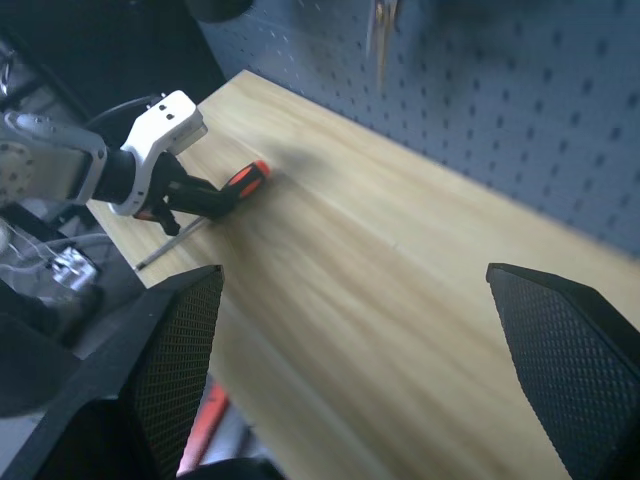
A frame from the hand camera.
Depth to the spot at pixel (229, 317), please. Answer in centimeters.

35.1 centimeters or so.

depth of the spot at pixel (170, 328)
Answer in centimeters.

That's 7.2 centimeters.

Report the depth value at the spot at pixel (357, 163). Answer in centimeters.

41.2 centimeters, roughly.

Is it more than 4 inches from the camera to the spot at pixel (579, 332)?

nope

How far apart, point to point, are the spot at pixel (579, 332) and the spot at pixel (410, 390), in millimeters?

Somewhere around 235 millimeters.

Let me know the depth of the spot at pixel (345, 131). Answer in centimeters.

The spot at pixel (345, 131) sits about 44.3 centimeters away.

